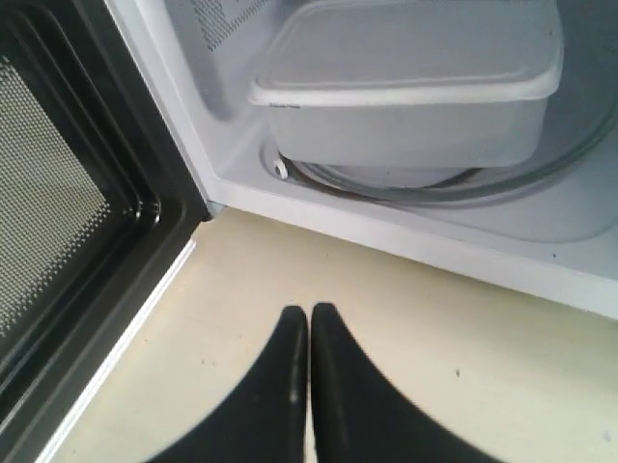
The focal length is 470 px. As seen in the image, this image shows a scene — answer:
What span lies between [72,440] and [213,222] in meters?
0.18

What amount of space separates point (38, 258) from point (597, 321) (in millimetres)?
337

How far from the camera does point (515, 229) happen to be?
288 millimetres

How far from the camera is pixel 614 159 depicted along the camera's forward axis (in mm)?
304

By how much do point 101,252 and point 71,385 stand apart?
8.3cm

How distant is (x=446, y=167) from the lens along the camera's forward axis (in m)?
0.32

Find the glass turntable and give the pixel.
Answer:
(541,177)

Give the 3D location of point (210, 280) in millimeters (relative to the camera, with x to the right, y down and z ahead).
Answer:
(-74, 53, 360)

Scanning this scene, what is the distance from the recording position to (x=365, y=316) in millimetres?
321

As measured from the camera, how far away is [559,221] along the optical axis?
0.28 meters

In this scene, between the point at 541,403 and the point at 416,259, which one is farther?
the point at 416,259

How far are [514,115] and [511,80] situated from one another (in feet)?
0.07

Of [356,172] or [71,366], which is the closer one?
[71,366]

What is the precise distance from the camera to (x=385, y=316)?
1.045 feet

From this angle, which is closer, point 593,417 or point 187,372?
point 593,417

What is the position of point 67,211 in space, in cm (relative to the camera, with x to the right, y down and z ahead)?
(-15.1, 0.1, 30.1)

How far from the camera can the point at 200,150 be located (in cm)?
34.3

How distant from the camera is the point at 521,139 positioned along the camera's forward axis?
290mm

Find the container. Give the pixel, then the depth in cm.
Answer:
[415, 78], 29.9 cm
